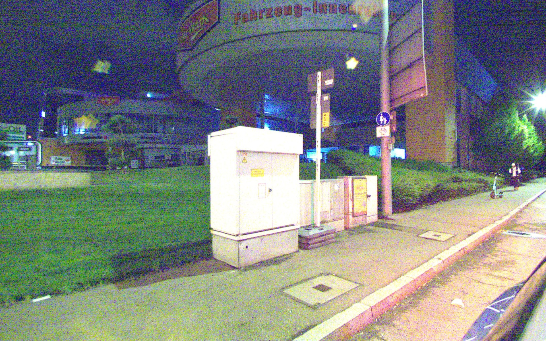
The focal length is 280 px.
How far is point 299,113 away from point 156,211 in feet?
152

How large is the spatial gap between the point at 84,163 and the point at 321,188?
63236 millimetres

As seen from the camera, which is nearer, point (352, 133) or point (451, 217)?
point (451, 217)

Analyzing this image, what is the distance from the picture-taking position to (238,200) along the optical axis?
152 inches

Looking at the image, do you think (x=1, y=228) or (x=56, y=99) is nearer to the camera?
(x=1, y=228)

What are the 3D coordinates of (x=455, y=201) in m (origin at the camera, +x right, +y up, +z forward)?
(7.71, -1.36, 11.67)

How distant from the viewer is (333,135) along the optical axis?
49.0 metres

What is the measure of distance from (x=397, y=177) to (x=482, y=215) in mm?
2580

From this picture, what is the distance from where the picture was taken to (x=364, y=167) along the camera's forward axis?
1199cm

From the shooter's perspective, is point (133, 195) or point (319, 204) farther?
point (133, 195)

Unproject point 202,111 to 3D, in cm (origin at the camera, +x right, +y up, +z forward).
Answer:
(-1261, 1012, 5319)

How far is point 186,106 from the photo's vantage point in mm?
51083

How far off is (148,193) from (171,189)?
3.18 ft

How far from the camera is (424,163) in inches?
813

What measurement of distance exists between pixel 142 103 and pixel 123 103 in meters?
3.05

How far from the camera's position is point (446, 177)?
15122 mm

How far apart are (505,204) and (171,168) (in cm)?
1378

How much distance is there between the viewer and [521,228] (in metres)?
7.08

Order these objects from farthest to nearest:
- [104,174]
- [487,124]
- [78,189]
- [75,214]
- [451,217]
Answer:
[487,124] → [104,174] → [451,217] → [78,189] → [75,214]

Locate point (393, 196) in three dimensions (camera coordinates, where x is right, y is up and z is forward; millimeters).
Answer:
(3977, -901, 9028)

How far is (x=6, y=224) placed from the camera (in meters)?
4.38

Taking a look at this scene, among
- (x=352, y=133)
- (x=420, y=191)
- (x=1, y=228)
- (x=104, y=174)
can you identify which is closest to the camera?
(x=1, y=228)

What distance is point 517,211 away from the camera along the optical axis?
9.11 m
